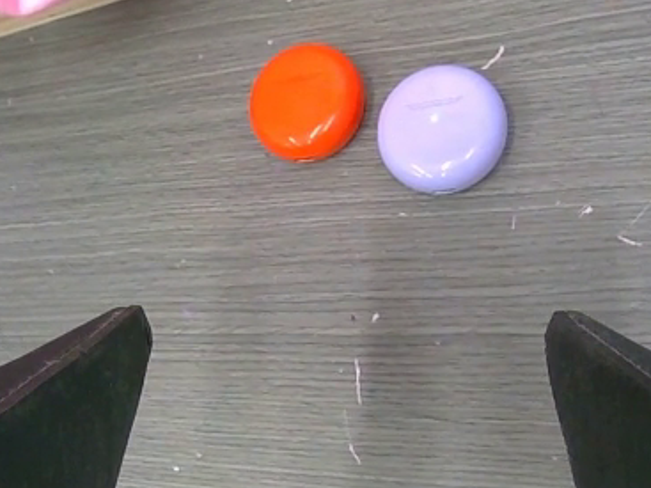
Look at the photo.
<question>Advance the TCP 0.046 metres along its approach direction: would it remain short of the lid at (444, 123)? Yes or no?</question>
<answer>yes</answer>
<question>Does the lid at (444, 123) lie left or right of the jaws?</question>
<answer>Right, that's it.</answer>
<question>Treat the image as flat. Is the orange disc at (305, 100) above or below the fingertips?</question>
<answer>In the image, the orange disc at (305, 100) is above the fingertips.</answer>
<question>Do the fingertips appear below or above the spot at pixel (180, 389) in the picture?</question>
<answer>In the picture, the fingertips are above the spot at pixel (180, 389).</answer>
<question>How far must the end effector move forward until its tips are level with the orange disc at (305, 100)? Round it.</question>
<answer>About 14 centimetres, forward only.</answer>
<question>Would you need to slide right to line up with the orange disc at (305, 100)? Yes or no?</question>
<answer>no</answer>
